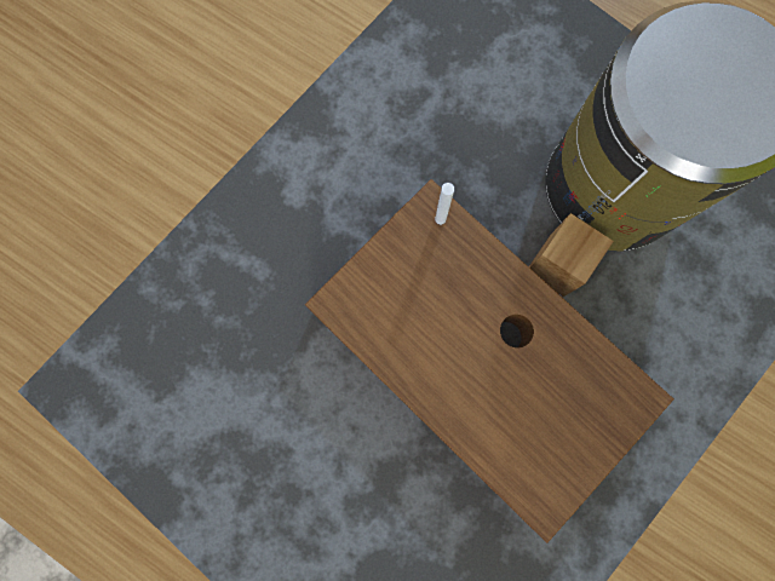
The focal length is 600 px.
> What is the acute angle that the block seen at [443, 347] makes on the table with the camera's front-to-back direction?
41 deg
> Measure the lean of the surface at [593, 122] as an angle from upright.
0 deg
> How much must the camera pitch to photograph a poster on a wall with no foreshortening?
80 deg
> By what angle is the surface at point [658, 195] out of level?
90 deg
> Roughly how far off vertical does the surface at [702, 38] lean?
90 deg
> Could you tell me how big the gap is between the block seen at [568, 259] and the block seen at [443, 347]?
0.6 cm
